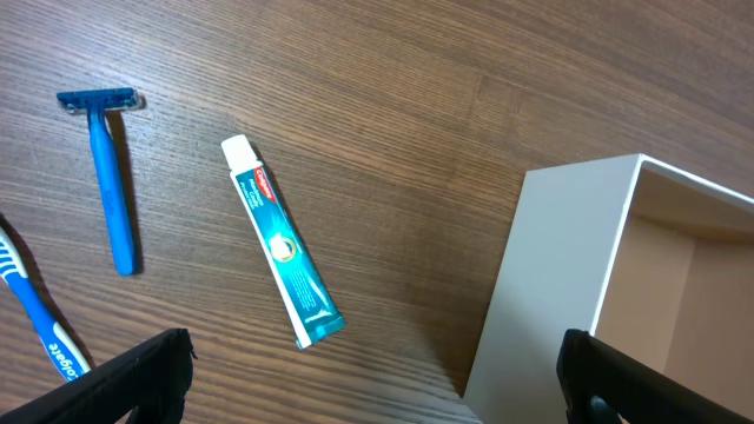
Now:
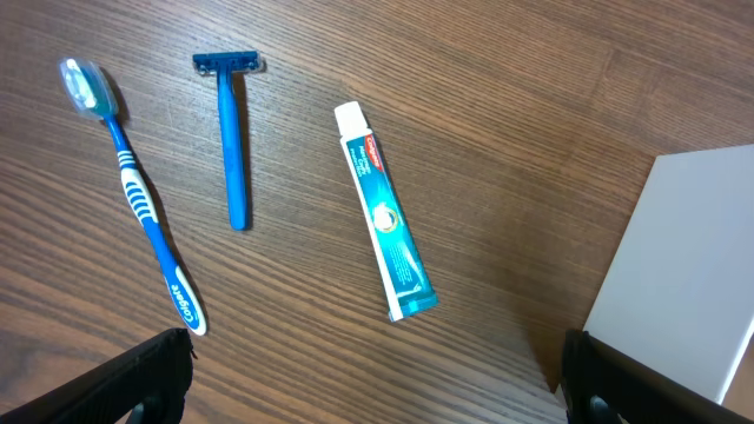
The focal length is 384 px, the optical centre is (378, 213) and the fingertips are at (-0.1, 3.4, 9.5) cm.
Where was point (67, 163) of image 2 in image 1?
out of view
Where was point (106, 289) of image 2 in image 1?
out of view
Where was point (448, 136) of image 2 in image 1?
[339, 161]
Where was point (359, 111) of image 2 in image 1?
[247, 144]
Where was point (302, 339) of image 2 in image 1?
[208, 381]
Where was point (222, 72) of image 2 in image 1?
[93, 110]
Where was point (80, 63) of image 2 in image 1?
out of view
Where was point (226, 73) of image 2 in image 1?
[98, 111]
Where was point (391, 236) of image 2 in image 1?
[290, 264]
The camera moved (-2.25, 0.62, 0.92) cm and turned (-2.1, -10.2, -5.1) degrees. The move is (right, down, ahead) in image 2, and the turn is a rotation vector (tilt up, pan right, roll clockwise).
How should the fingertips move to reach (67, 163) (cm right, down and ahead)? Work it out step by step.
Match in image 1: out of view, so can't triangulate
Estimated depth ≈ 24.6 cm
Right of the camera ≈ -20.2 cm
Down from the camera ≈ -3.3 cm
Offset = (right, down, depth) − fingertips = (-20.2, -3.3, 24.6) − (-0.1, 3.4, 9.5) = (-20.1, -6.7, 15.1) cm
Between the fingers? no
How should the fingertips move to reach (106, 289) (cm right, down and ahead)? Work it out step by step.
Match in image 1: out of view, so can't triangulate
Estimated depth ≈ 25.2 cm
Right of the camera ≈ -18.1 cm
Down from the camera ≈ 5.0 cm
Offset = (right, down, depth) − fingertips = (-18.1, 5.0, 25.2) − (-0.1, 3.4, 9.5) = (-18.0, 1.6, 15.7) cm
Between the fingers? no
